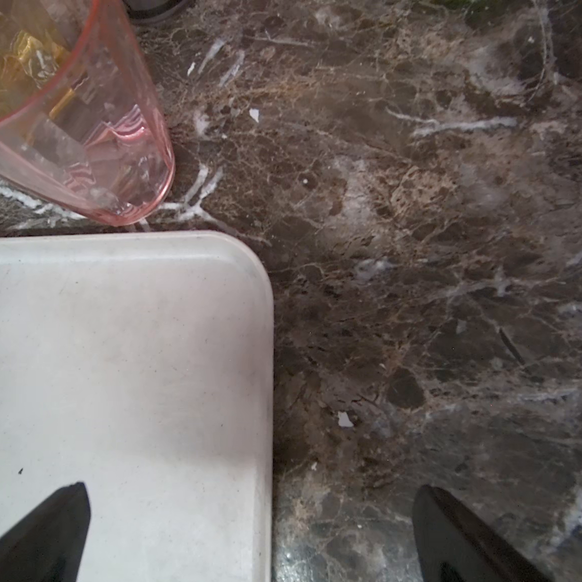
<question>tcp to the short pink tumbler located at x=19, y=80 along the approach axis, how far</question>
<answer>Approx. 12.2 cm.</answer>
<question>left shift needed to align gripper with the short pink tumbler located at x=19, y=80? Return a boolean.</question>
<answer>True</answer>
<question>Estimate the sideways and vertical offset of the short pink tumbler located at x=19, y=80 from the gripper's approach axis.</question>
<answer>Left by 10.8 cm / up by 10.7 cm.</answer>
